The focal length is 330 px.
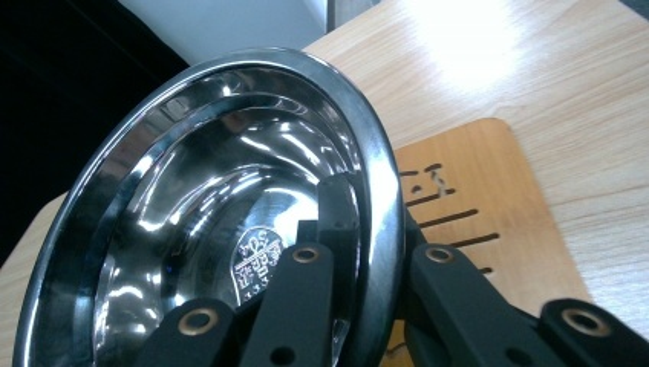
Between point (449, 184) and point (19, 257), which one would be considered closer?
point (449, 184)

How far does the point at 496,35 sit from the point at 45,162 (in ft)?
4.972

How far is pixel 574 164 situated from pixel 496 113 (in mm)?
51

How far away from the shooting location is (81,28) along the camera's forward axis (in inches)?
45.11

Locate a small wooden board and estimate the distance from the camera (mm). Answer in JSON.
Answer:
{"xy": [490, 207], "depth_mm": 159}

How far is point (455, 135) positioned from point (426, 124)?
2.5 cm

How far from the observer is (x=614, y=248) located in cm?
12.8

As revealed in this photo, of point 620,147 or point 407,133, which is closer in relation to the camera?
point 620,147

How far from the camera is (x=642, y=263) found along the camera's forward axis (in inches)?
4.77

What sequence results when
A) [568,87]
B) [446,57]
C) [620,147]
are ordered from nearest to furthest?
[620,147] < [568,87] < [446,57]

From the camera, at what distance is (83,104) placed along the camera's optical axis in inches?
48.70

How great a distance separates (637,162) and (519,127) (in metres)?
0.051

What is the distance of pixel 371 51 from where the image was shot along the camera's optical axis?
0.300 metres

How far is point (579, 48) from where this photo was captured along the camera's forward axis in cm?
18.4

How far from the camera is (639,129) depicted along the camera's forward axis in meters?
0.146

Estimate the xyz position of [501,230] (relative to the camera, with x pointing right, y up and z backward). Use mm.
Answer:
(81, -21, -151)

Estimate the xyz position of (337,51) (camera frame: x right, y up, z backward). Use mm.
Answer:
(14, 133, -335)

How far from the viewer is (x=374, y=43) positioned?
1.000 feet
